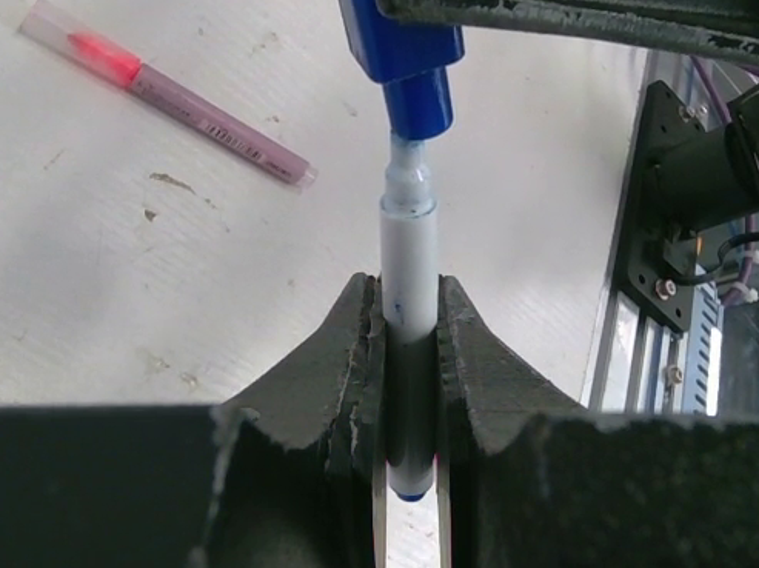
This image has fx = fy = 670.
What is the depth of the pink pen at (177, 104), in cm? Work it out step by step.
True size ≈ 12.2 cm
Edges: (27, 12), (308, 186)
Apparent size = √((308 − 27)² + (186 − 12)²) = 331 px
Distance = focal length × true size ÷ apparent size = 670 × 12.2 ÷ 331 = 24.7 cm
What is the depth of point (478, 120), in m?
0.378
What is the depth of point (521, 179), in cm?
38.6
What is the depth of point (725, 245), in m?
0.488
